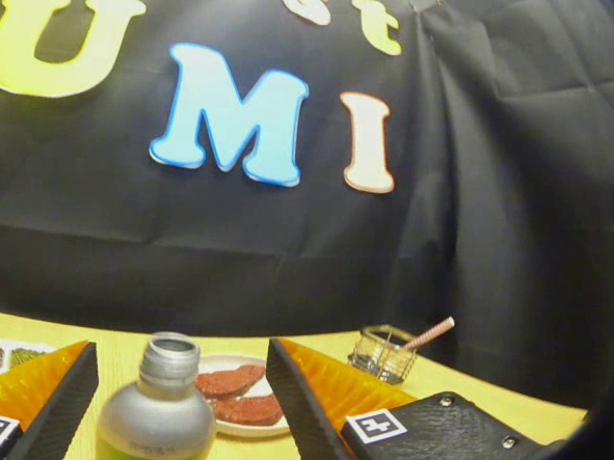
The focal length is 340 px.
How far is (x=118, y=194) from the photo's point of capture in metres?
0.497

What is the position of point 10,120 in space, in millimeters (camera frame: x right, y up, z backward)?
(-469, 212, -374)

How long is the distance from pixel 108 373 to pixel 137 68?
1.884ft

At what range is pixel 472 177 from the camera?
2.987ft

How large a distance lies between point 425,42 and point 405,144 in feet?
1.756

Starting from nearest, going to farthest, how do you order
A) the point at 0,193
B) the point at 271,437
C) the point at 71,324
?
the point at 271,437 < the point at 0,193 < the point at 71,324

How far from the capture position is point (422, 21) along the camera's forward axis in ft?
3.464

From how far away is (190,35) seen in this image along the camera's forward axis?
557 mm

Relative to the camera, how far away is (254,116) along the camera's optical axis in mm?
638

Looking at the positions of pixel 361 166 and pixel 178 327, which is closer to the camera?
pixel 178 327

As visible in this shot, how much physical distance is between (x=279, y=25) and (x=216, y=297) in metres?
0.721

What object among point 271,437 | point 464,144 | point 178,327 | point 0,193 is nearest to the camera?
point 271,437

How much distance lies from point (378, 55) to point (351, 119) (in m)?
0.318

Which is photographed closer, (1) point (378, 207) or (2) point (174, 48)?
(2) point (174, 48)

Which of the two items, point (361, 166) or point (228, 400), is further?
point (361, 166)

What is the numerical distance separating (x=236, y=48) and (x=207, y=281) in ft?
1.817

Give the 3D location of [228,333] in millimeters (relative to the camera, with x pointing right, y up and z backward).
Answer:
(-143, -236, -631)

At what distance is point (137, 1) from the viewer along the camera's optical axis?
48.4 centimetres

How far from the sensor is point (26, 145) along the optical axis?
0.396 metres

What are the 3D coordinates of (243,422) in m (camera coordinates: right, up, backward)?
(-0.042, -0.211, -0.276)

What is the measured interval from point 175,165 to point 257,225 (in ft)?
0.669

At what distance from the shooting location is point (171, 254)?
21.87 inches

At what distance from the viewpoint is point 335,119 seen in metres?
0.768
